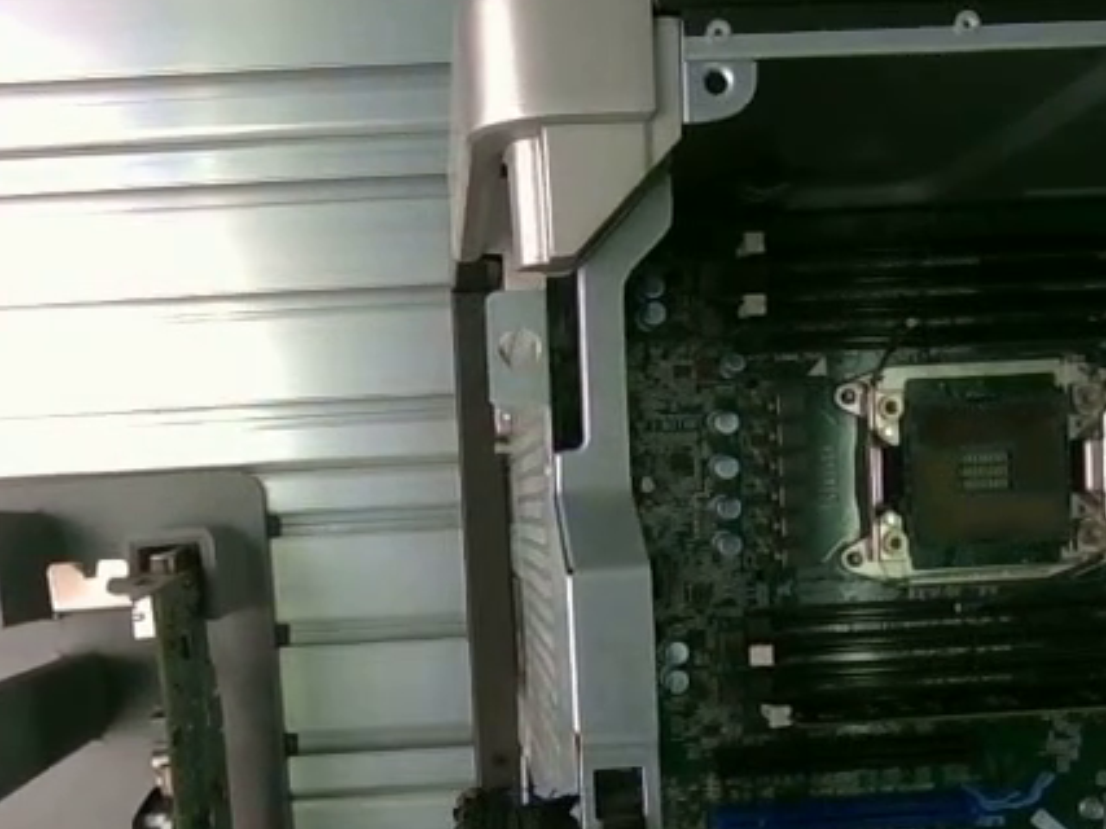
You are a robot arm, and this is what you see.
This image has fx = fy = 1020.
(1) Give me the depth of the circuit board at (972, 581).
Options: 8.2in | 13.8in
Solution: 13.8in
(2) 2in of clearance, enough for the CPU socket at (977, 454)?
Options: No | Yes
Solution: No
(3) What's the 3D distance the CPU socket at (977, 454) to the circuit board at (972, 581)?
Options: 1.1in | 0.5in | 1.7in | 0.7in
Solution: 1.7in
